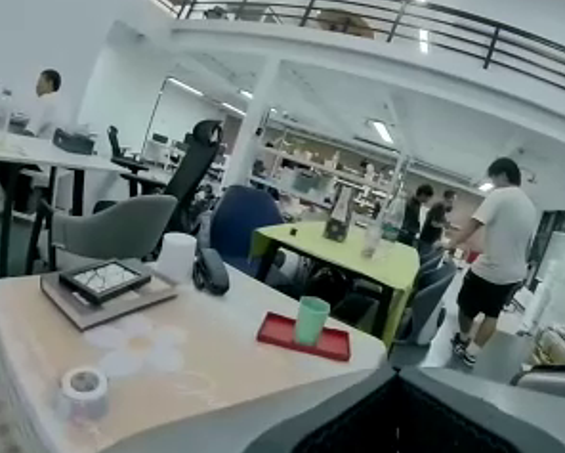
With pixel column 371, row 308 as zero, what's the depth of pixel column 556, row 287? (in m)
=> 1.4 meters
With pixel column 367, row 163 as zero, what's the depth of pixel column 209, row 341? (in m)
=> -3.0 meters
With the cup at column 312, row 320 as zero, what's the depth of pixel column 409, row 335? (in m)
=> 0.5 meters
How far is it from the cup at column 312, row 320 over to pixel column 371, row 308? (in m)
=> 0.9 meters
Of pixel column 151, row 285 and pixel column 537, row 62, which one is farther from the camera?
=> pixel column 537, row 62
